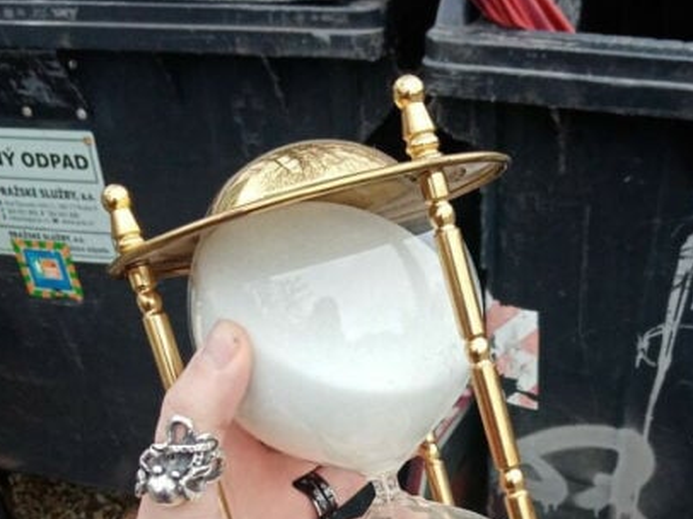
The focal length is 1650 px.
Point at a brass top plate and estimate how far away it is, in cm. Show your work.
Location: (342, 190)
Opposite edges: (113, 262), (506, 156)
Size in pixels = √((506 - 113)² + (262 - 156)²) = 407 px
Actual size ≈ 12.0 cm
Depth = focal length × actual size / size in pixels = 1650 × 12.0 / 407 = 48.6 cm
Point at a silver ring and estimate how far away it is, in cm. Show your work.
Location: (178, 465)
Opposite edges: (135, 495), (214, 436)
Size in pixels = √((214 - 135)² + (495 - 436)²) = 99 px
Actual size ≈ 3.1 cm
Depth = focal length × actual size / size in pixels = 1650 × 3.1 / 99 = 51.7 cm
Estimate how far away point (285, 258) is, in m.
0.481
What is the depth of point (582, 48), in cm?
71.3
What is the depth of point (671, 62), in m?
0.697
